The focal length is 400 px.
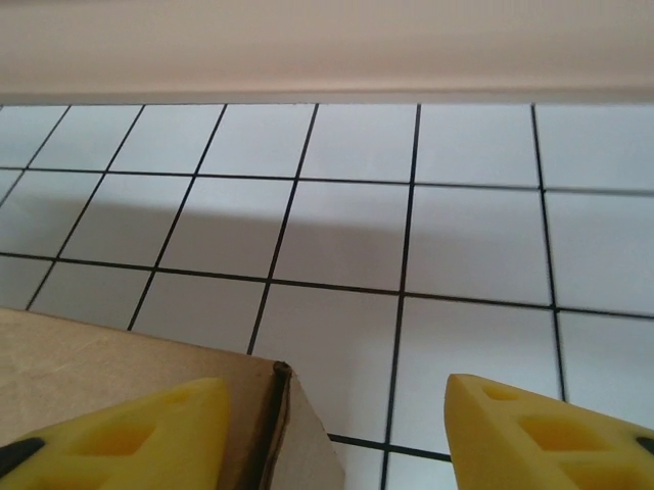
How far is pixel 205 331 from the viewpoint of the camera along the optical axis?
0.966 feet

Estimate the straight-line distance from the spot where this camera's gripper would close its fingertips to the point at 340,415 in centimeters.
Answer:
17.3

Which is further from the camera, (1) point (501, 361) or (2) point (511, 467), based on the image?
(1) point (501, 361)

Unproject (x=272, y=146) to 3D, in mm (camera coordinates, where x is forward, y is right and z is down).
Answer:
(382, -52, -97)

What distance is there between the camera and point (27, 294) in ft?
1.105

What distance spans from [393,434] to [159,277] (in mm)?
213

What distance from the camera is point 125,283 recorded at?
327mm

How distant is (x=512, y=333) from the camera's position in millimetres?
261

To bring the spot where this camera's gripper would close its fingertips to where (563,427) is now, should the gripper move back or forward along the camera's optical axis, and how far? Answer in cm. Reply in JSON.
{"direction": "back", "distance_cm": 2.3}

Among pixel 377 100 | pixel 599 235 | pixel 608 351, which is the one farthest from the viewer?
pixel 377 100

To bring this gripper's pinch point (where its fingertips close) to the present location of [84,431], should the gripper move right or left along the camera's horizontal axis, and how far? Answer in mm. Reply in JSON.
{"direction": "left", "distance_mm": 43}

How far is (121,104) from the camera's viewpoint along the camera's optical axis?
45.6cm

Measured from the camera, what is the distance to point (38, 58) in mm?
467

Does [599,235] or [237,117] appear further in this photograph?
[237,117]

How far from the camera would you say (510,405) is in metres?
0.073

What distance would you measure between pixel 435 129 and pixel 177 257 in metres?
0.251

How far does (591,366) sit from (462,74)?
28.1 centimetres

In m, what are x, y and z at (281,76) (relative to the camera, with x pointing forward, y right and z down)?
(0.425, -0.048, -0.183)

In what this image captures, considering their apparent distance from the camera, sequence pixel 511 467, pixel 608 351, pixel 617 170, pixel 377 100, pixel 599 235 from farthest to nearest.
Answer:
1. pixel 377 100
2. pixel 617 170
3. pixel 599 235
4. pixel 608 351
5. pixel 511 467

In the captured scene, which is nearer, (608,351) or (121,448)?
(121,448)

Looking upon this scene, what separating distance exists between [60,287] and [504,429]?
36.9cm

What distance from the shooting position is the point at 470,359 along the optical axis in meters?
0.256

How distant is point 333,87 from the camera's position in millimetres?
414

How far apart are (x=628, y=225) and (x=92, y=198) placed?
453 mm

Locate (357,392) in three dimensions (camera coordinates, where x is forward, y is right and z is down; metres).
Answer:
(0.257, 0.019, 0.091)

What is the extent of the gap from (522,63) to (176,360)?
39.4 cm

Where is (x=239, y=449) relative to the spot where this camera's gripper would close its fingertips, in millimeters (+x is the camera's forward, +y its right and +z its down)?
(3, -23, 14)
